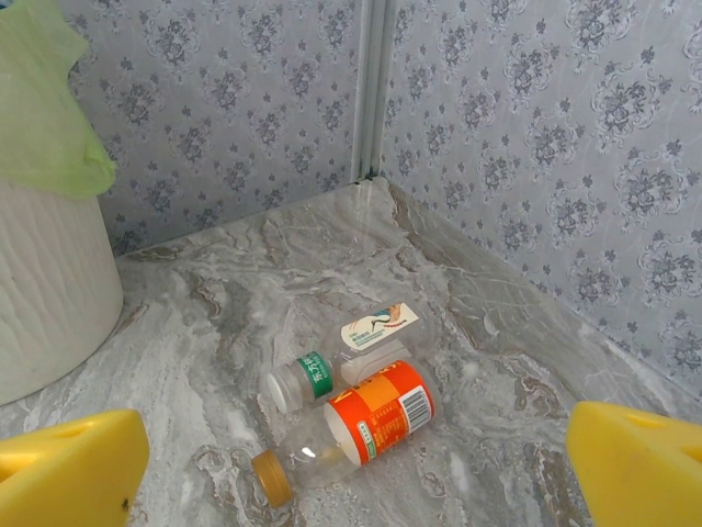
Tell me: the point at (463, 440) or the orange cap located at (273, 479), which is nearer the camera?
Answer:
Comparing how far the point at (463, 440) and the orange cap located at (273, 479) are from the camera, the nearer is the orange cap located at (273, 479).
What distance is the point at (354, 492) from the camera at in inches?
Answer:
The camera is separated from the point at (354, 492) by 14 in.
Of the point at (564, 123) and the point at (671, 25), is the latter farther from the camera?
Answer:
No
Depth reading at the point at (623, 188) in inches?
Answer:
Looking through the camera, the point at (623, 188) is about 17 in away.
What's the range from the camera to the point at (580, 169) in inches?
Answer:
The distance from the camera to the point at (580, 169) is 19 in.
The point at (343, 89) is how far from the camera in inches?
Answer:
The point at (343, 89) appears at a camera distance of 27 in.
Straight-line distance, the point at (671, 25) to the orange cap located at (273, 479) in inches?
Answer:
The distance from the point at (671, 25) to the orange cap located at (273, 479) is 19 in.
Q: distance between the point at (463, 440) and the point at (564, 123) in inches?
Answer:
The point at (463, 440) and the point at (564, 123) sit about 14 in from each other.
